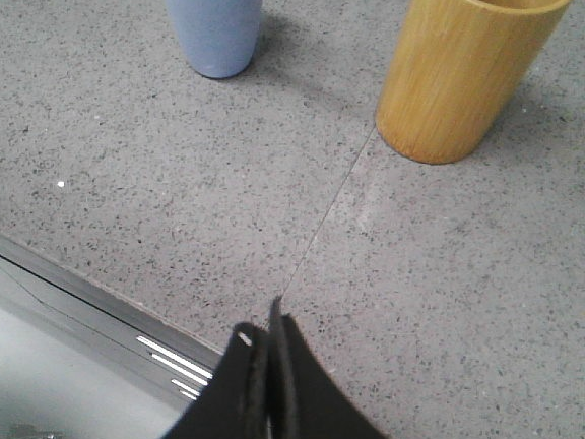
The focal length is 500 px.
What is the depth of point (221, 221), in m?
0.343
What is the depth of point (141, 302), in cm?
31.5
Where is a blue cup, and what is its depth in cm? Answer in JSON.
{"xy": [215, 22], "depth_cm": 34.3}
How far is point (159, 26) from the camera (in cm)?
43.4
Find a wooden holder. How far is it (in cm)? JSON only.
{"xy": [468, 45], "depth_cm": 27.1}
